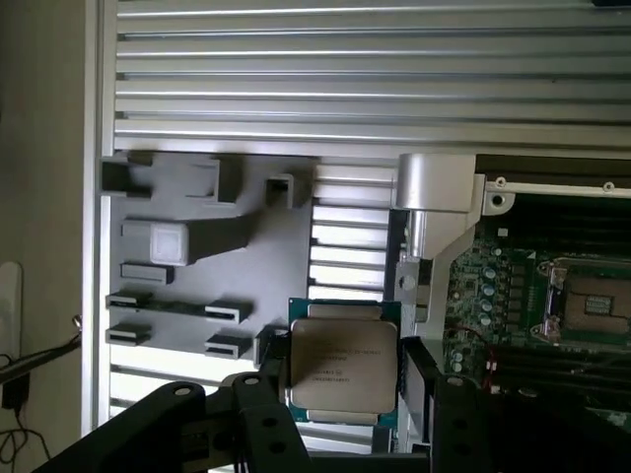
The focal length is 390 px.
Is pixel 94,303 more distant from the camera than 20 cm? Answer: Yes.
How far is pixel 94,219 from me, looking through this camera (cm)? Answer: 41.5
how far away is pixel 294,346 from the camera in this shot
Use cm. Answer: 14.0
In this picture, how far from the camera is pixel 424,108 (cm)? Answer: 35.3
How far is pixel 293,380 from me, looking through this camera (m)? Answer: 0.139
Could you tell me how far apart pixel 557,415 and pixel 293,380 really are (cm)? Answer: 8.2
